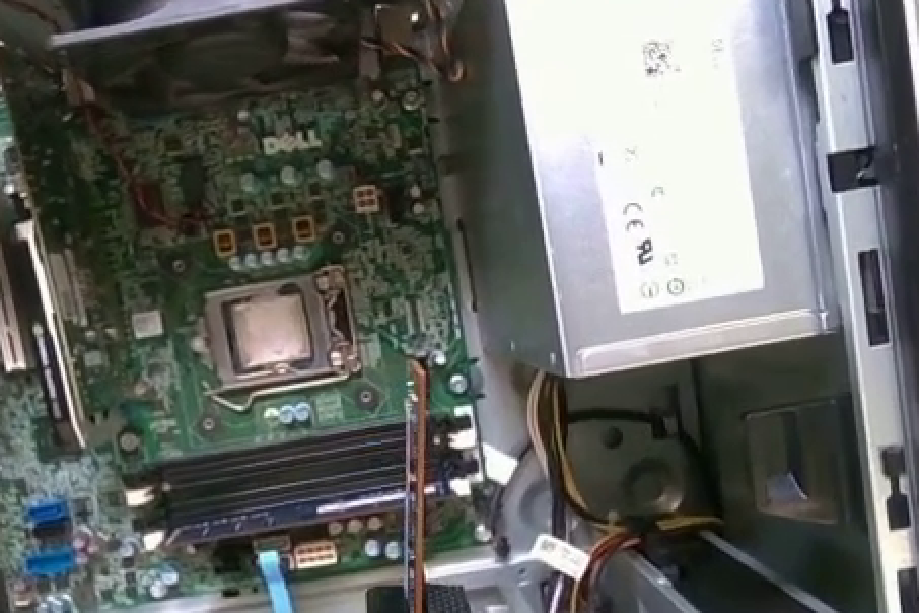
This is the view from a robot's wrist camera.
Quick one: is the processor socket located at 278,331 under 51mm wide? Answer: no
